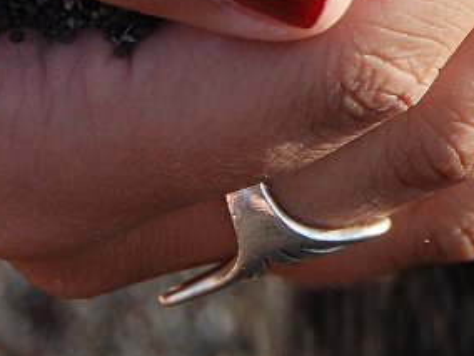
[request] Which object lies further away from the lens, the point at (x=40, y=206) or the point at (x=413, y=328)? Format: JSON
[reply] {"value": "point at (x=413, y=328)"}
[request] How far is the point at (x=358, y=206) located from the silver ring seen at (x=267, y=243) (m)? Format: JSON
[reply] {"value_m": 0.010}
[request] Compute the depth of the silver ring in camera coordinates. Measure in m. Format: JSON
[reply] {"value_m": 0.224}
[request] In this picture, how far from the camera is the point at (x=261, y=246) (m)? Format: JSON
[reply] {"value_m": 0.224}
